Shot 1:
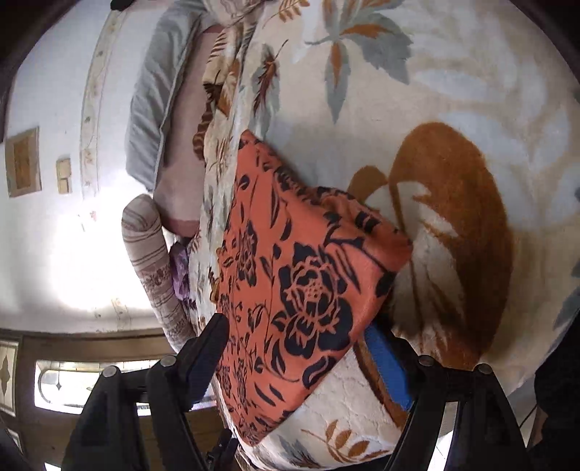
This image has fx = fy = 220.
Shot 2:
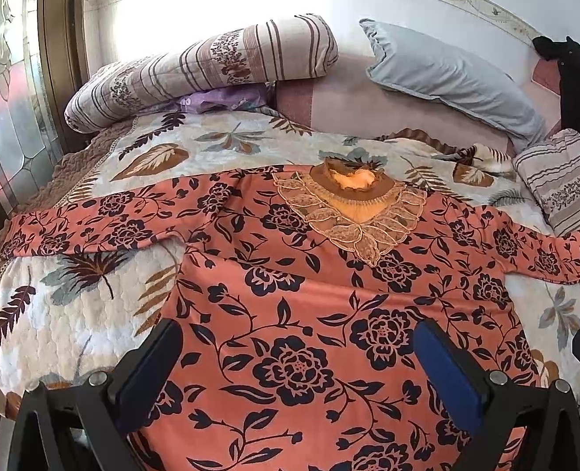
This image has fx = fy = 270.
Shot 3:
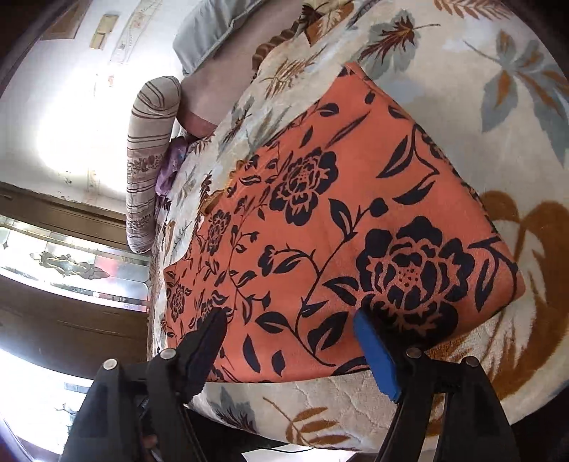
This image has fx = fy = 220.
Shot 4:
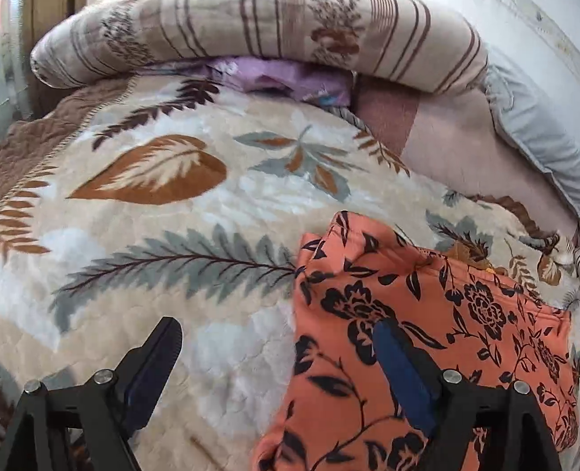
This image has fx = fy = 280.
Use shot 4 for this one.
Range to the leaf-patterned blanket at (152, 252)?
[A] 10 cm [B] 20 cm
B
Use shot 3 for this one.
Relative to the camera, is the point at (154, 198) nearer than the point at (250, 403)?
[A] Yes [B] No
B
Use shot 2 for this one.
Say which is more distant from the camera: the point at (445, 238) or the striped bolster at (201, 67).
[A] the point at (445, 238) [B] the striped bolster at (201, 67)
B
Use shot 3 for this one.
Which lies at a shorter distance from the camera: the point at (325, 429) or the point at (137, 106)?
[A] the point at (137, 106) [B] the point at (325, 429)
B
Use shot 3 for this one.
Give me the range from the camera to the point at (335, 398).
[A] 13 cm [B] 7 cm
A
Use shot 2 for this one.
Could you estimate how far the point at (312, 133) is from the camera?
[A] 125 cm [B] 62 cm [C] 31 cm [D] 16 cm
B
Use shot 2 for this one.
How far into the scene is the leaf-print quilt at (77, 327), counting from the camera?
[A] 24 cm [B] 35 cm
A
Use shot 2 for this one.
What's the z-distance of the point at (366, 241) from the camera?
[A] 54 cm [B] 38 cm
B
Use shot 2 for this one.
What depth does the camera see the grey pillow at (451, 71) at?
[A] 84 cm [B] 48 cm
B
